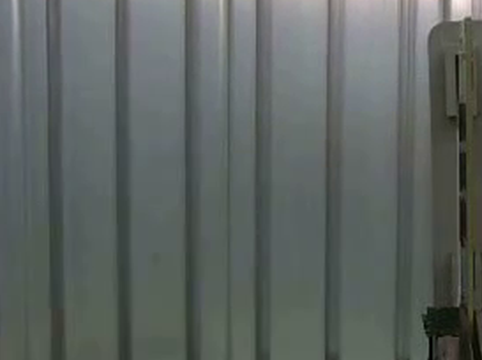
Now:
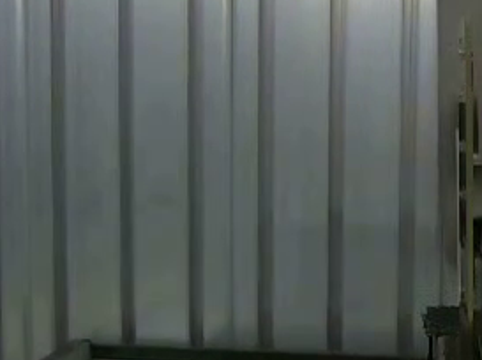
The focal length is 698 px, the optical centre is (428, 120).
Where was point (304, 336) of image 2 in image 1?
out of view
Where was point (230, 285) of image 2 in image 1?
out of view
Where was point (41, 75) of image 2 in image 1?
[39, 223]
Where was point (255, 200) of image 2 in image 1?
[252, 348]
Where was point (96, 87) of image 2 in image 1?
[93, 236]
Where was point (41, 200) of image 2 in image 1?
[40, 346]
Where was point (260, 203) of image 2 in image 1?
[257, 352]
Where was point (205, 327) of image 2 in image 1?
out of view
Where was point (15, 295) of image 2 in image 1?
out of view
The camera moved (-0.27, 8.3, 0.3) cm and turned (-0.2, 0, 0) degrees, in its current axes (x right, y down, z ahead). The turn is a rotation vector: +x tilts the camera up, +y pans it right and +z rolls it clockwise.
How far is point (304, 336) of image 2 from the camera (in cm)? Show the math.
In image 1: out of view, so can't triangulate
Depth ≈ 38.8 cm
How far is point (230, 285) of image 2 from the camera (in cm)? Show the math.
In image 1: out of view, so can't triangulate
Depth ≈ 38.9 cm
